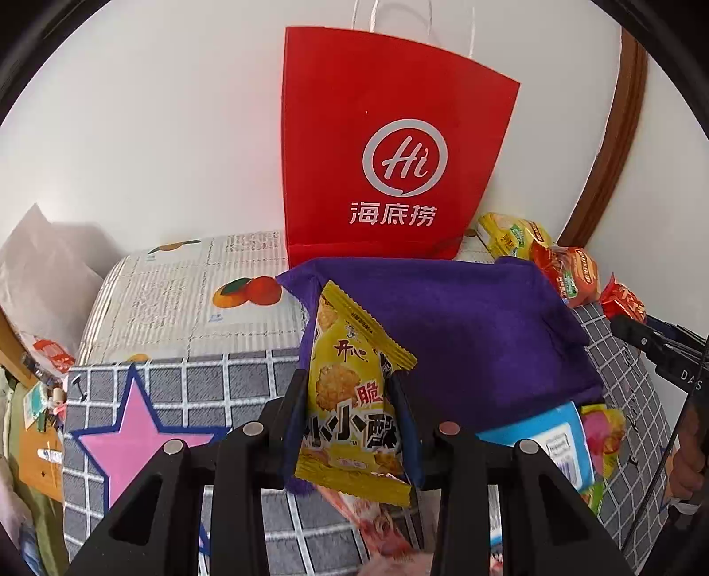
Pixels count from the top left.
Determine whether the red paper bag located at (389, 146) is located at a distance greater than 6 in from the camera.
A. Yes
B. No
A. Yes
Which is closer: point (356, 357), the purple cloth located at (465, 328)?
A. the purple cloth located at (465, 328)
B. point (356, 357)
B. point (356, 357)
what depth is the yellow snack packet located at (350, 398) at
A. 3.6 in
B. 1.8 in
A. 3.6 in
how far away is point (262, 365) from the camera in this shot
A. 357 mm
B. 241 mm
B. 241 mm
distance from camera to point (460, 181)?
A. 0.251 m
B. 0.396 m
A. 0.251 m
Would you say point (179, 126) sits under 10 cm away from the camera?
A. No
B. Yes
A. No
